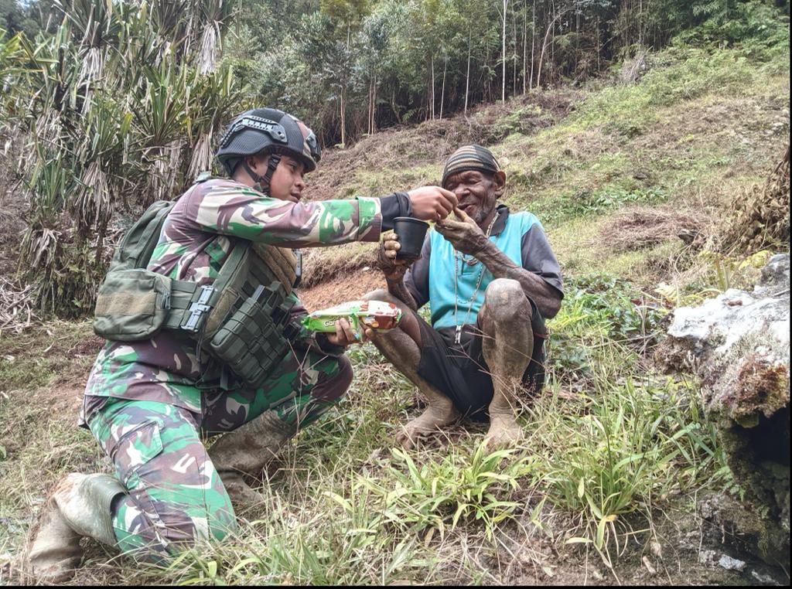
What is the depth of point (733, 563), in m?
1.74
